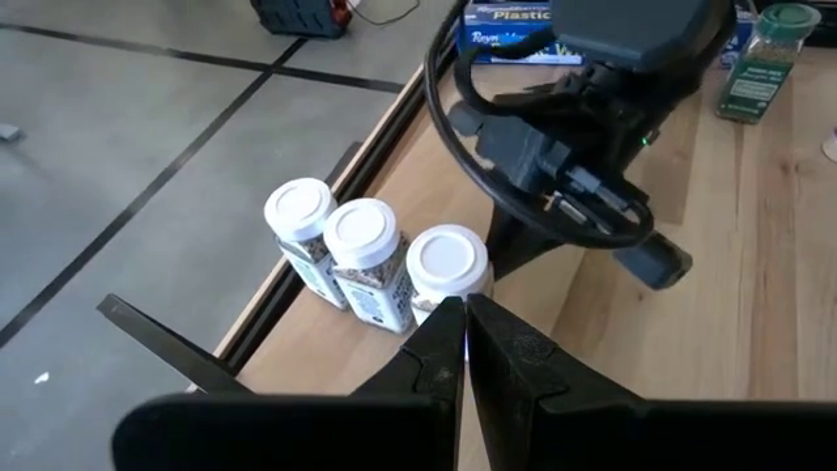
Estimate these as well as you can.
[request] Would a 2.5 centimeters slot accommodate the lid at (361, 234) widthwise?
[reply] No
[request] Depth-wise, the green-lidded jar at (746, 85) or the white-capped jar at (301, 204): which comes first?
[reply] white-capped jar
